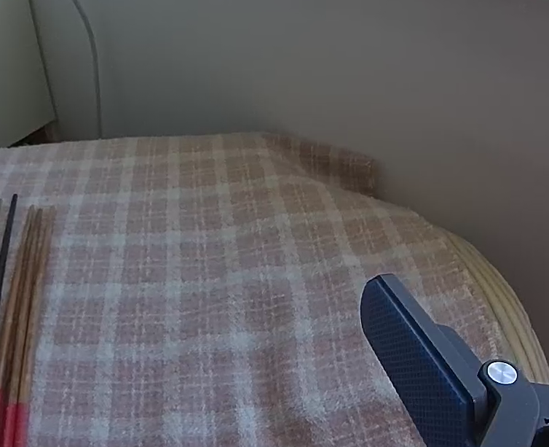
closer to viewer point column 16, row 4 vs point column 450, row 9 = point column 450, row 9
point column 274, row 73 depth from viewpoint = 391 millimetres
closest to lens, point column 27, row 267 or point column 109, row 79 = point column 27, row 267
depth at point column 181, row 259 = 299 millimetres
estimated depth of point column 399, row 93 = 343 millimetres
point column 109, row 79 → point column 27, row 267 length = 320 millimetres
